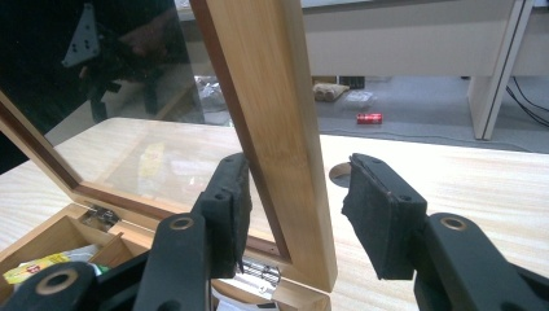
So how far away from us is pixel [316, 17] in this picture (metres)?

1.36 metres

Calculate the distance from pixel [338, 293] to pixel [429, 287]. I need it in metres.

0.17 metres

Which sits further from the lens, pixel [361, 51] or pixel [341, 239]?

Pixel [361, 51]

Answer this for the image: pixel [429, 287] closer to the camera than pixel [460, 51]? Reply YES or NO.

YES

